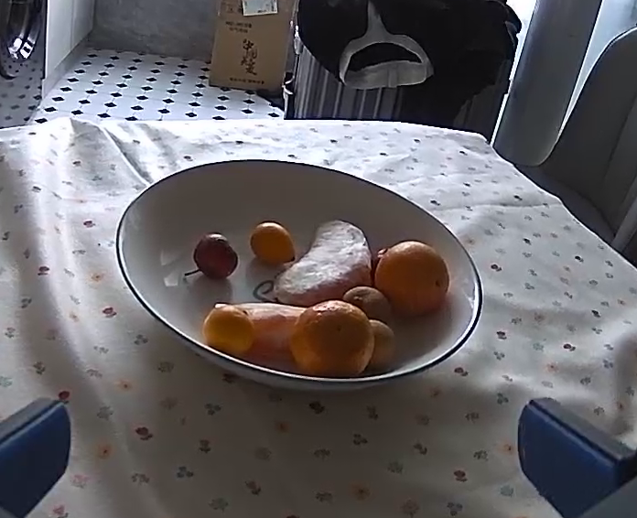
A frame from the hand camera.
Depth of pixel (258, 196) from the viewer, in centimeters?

~44.9 cm.

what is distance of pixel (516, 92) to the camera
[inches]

~56.7 in.

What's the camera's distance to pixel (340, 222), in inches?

~17.6 in.

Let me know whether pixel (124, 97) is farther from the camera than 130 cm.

Yes.

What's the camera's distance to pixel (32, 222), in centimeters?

~39.7 cm.

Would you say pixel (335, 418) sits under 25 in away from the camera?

Yes.

